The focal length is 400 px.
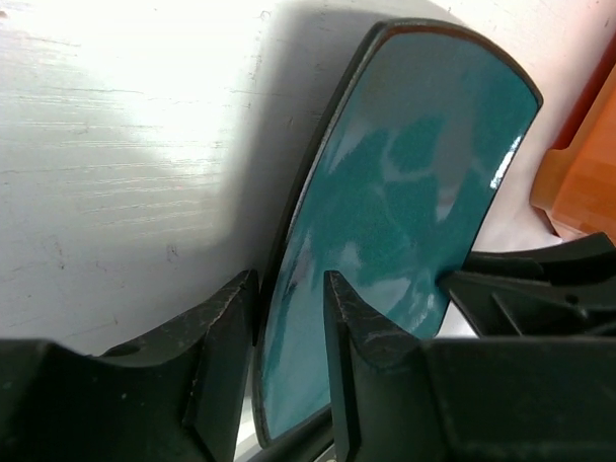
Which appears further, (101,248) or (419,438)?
(101,248)

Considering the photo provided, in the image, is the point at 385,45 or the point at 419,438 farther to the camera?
the point at 385,45

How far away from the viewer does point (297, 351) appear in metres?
0.17

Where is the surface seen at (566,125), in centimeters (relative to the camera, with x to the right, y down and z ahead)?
(24.2, -9.9, 37.2)

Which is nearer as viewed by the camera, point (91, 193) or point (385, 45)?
point (91, 193)

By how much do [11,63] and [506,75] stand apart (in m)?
0.19

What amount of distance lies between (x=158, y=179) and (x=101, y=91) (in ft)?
0.09

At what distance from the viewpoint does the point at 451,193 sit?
21.5 centimetres

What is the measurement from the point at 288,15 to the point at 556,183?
1.182ft

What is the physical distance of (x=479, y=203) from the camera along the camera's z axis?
240 mm

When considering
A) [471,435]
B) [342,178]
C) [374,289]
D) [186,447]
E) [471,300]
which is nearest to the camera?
[471,435]

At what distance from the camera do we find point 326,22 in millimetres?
123

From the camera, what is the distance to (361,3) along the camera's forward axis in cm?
13.0

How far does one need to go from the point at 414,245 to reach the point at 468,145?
5.8 centimetres

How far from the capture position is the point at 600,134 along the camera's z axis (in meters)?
0.35

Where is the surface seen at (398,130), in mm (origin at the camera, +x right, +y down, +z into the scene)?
(36, -40, 160)

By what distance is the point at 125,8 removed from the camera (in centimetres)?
8.3

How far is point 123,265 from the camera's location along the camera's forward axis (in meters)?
0.11

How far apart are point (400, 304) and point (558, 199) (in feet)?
0.83

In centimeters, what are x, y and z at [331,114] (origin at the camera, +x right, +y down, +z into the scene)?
(0.7, -3.6, 12.5)

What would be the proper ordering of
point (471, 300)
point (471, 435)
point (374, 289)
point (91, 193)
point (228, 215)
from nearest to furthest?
point (471, 435)
point (91, 193)
point (228, 215)
point (374, 289)
point (471, 300)

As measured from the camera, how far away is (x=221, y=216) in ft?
0.42

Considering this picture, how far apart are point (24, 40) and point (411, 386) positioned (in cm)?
9.0
